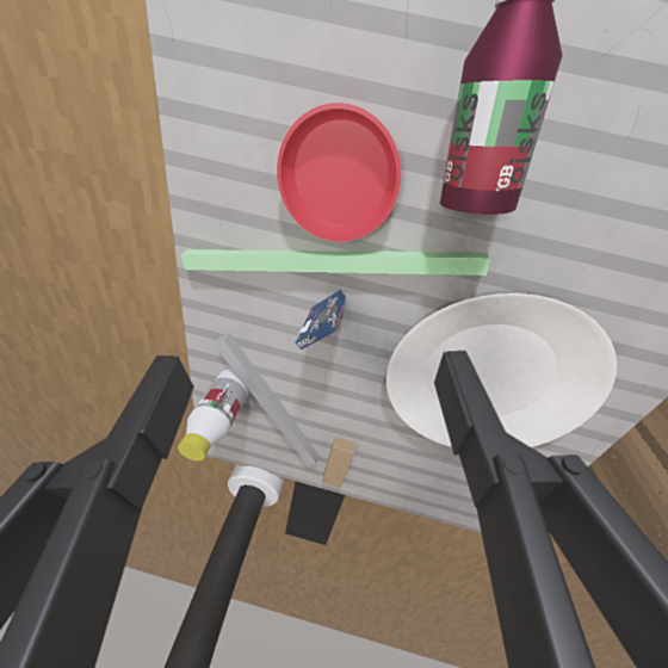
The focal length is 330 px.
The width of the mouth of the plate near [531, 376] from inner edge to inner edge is 20.9 centimeters.
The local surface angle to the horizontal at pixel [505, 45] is 37 degrees.
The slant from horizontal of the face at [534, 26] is 31 degrees.
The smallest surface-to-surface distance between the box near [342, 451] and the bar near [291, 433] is 1.5 centimeters.
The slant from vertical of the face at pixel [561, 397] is 68 degrees.
